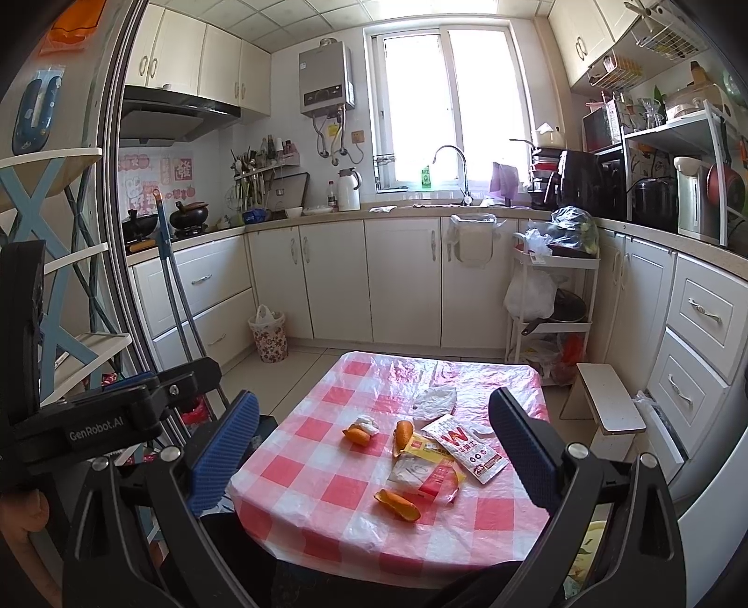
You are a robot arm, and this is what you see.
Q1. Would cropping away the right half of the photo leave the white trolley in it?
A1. no

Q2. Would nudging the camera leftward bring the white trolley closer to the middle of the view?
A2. no

